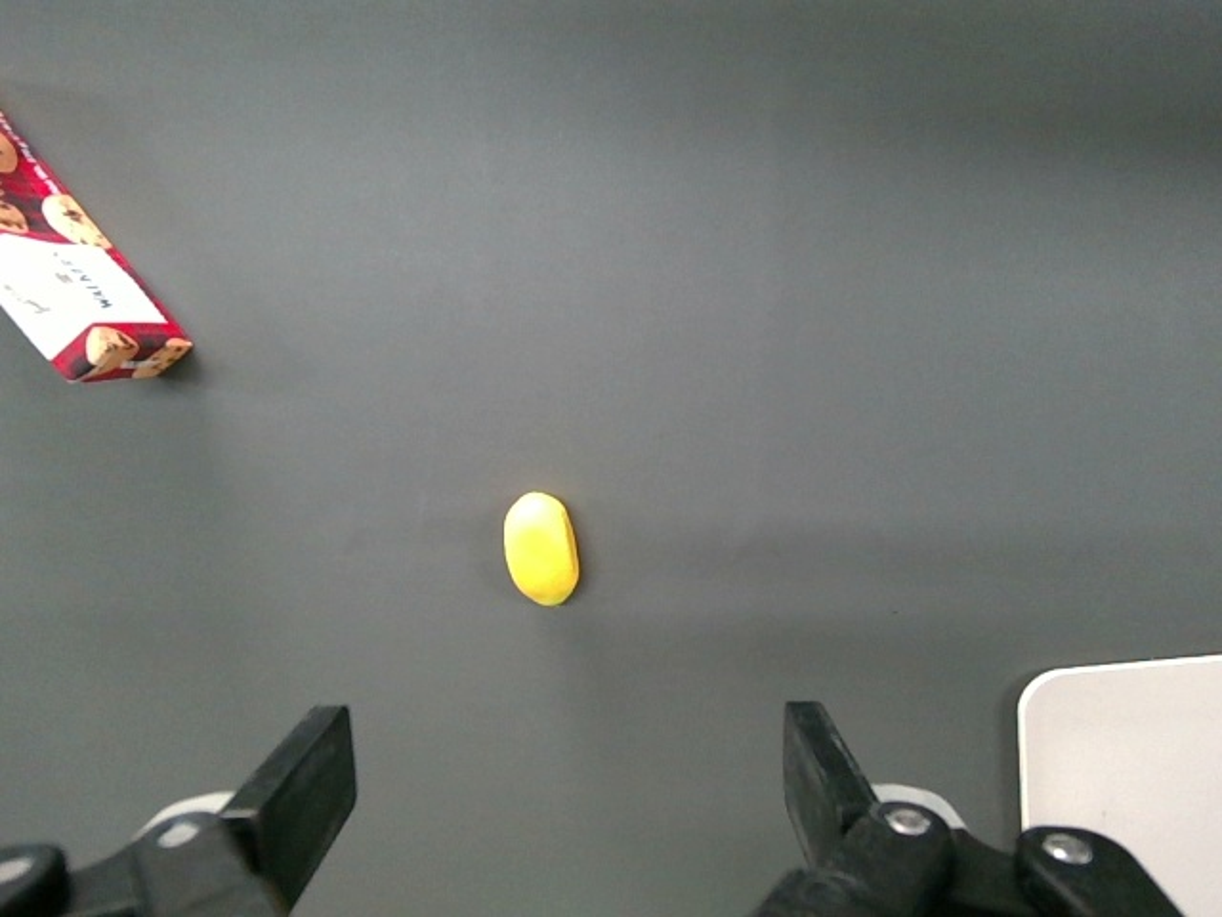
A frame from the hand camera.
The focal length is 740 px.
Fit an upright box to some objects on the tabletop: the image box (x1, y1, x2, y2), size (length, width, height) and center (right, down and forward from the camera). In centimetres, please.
- yellow plastic egg: [504, 491, 579, 606]; [8.3, 4.8, 4.0]; [-5.0, 6.7, 54.3] cm

